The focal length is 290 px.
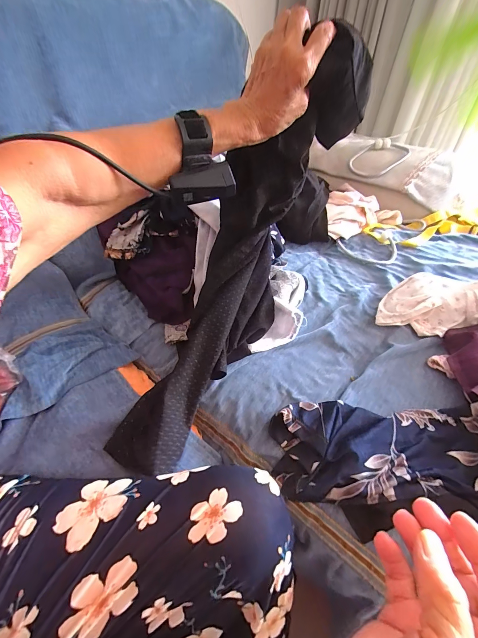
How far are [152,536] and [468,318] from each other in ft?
1.865

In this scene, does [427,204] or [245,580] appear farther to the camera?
[427,204]

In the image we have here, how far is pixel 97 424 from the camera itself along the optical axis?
382 mm

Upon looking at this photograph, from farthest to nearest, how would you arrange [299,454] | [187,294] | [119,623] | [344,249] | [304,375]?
[344,249] → [187,294] → [304,375] → [299,454] → [119,623]

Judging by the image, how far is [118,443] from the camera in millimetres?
376

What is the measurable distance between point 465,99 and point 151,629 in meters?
1.610

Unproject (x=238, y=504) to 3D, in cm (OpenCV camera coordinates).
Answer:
(-0.1, 17.1, 26.9)

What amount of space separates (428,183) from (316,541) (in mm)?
888

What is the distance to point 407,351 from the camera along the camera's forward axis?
1.590 ft

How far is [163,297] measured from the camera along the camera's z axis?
0.498 meters

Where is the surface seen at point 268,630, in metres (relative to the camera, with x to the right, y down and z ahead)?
(0.032, 0.332, 0.310)

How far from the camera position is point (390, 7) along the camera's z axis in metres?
1.108

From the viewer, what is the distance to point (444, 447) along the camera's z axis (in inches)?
14.47

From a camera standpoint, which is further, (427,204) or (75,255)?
(427,204)

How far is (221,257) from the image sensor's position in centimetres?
44.7

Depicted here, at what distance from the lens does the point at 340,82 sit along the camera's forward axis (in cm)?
34.2

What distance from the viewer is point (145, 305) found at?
1.707ft

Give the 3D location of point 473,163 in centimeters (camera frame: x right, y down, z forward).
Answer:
(80.9, -53.5, 100.4)

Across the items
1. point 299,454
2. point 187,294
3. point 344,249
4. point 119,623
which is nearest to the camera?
point 119,623

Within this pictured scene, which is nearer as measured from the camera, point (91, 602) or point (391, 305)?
point (91, 602)

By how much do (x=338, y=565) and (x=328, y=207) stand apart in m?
0.711

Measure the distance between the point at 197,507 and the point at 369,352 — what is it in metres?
0.367

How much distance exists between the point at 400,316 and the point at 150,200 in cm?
49.0
